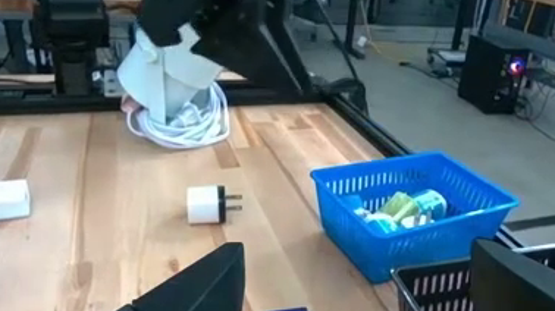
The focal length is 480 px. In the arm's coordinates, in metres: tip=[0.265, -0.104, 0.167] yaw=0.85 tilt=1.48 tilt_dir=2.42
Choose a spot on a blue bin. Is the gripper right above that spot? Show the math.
Blue bin: at (378, 250)
Going straight down, the gripper lands: below the picture
Error right in the picture: about 0.039 m
Error up in the picture: about 0.218 m
Picture right, in the arm's axes = (cos(yaw), sin(yaw)) = (cos(0.85), sin(0.85)) = (0.660, 0.751)
Picture up, in the arm's axes = (-sin(yaw), cos(yaw)) = (-0.751, 0.660)
Move = error right * picture right + error up * picture up = 0.039 * (0.660, 0.751) + 0.218 * (-0.751, 0.660) = (-0.138, 0.173) m
New position = tip + move = (0.265, -0.104) + (-0.138, 0.173) = (0.127, 0.069) m
Distance to move = sqrt((-0.138)^2 + 0.173^2) = 0.221 m
Lined up (within 0.02 m)? 0.221 >= 0.02, so no
